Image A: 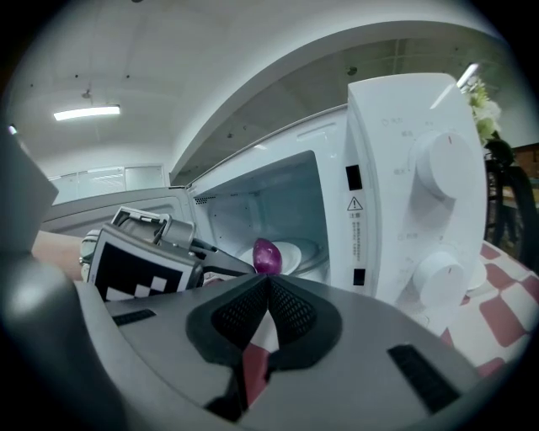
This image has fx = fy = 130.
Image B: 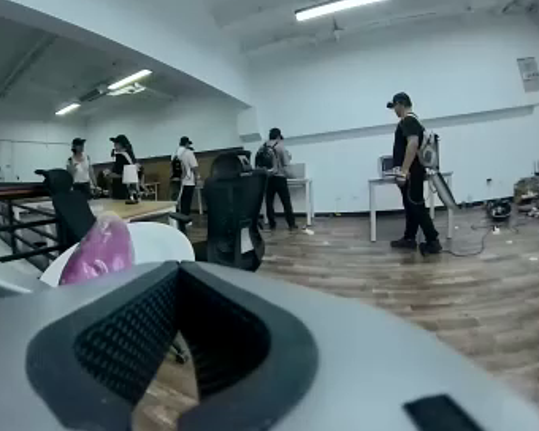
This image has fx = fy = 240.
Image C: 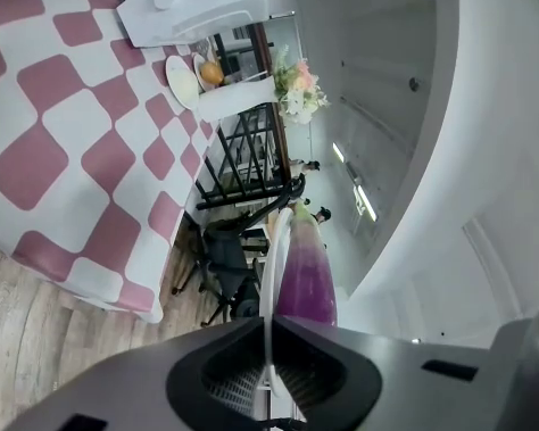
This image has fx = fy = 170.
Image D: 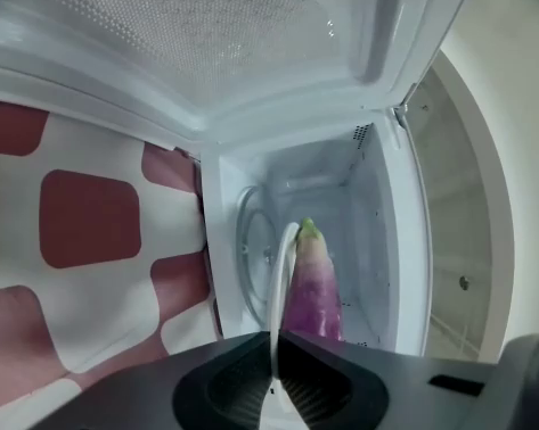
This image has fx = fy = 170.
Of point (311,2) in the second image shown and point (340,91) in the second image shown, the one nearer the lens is point (311,2) in the second image shown.
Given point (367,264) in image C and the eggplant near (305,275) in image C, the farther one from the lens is point (367,264) in image C.
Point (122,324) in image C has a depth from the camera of 622 millimeters.
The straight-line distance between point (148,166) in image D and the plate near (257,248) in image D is 186 millimeters.
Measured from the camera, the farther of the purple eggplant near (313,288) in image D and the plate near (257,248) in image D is the plate.
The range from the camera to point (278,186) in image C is 1481 millimeters.
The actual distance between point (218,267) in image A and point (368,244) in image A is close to 151 millimeters.
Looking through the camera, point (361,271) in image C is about 2789 millimeters away.
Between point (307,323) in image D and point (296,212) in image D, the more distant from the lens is point (296,212) in image D.
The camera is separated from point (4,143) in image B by 2585 millimeters.
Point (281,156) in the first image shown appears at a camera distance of 134 millimeters.
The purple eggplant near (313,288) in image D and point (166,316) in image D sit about 142 millimeters from each other.
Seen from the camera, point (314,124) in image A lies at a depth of 106 millimeters.
